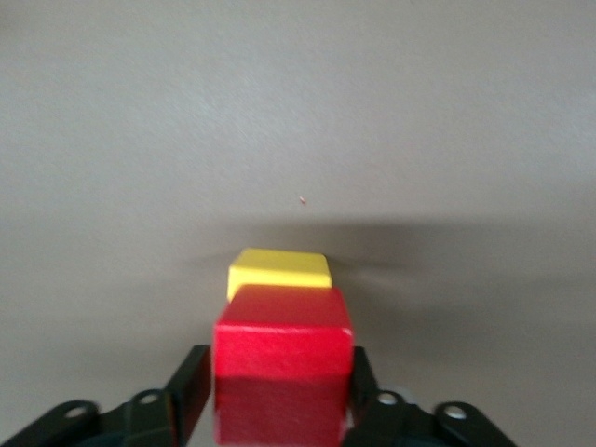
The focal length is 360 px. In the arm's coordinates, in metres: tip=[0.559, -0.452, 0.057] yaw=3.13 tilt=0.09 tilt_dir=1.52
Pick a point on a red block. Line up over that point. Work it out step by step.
Red block: pixel (284, 359)
Where the gripper would land: (278, 363)
Error right in the picture ≈ 0.005 m
Error up in the picture ≈ 0.021 m
Picture right, in the arm's axes = (cos(yaw), sin(yaw)) = (cos(3.13), sin(3.13)) = (-1.000, 0.012)
Picture up, in the arm's axes = (-sin(yaw), cos(yaw)) = (-0.012, -1.000)
Move = error right × picture right + error up × picture up = 0.005 × (-1.000, 0.012) + 0.021 × (-0.012, -1.000) = (-0.005, -0.021) m
Goal = tip + move = (0.559, -0.452) + (-0.005, -0.021) = (0.554, -0.473) m
Length of the move = √((-0.005)² + (-0.021)²) = 0.022 m
Lined up already (within 0.02 m)? 0.022 ≥ 0.02, so no
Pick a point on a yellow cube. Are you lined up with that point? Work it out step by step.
Yellow cube: pixel (279, 269)
Where the gripper would land: (278, 363)
Error right in the picture ≈ 0.001 m
Error up in the picture ≈ 0.040 m
Picture right, in the arm's axes = (cos(yaw), sin(yaw)) = (cos(3.13), sin(3.13)) = (-1.000, 0.012)
Picture up, in the arm's axes = (-sin(yaw), cos(yaw)) = (-0.012, -1.000)
Move = error right × picture right + error up × picture up = 0.001 × (-1.000, 0.012) + 0.040 × (-0.012, -1.000) = (-0.001, -0.040) m
Goal = tip + move = (0.559, -0.452) + (-0.001, -0.040) = (0.558, -0.492) m
Length of the move = √((-0.001)² + (-0.040)²) = 0.040 m
Lined up (within 0.02 m)? 0.040 ≥ 0.02, so no
